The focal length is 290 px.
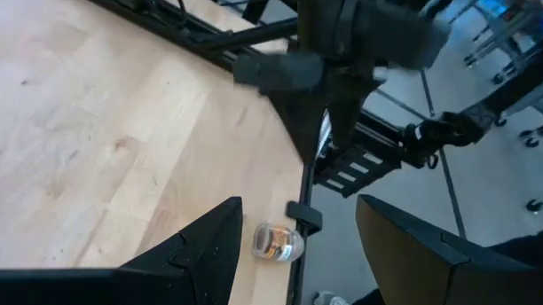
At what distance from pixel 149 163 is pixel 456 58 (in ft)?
15.232

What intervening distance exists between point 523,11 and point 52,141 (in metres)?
5.004

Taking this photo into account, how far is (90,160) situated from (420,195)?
6.992 feet

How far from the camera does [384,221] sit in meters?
0.084

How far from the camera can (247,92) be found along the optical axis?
0.510 metres

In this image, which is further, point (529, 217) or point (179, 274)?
point (529, 217)

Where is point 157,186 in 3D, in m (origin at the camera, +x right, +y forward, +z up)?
(-0.139, 0.350, -0.042)

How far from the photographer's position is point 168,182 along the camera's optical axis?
0.360m

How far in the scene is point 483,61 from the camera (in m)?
4.106

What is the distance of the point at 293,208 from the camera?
16.49 inches

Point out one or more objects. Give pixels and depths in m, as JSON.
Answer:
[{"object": "jar", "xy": [276, 241], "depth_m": 0.349}]

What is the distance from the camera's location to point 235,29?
1.918ft

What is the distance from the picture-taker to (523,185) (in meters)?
2.851

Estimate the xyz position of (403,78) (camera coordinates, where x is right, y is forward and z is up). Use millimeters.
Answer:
(1363, 2972, 767)

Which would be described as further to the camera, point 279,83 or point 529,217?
point 529,217

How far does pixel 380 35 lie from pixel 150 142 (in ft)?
0.987

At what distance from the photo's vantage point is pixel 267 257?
0.355 m

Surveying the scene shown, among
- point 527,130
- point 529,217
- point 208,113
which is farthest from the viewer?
point 527,130
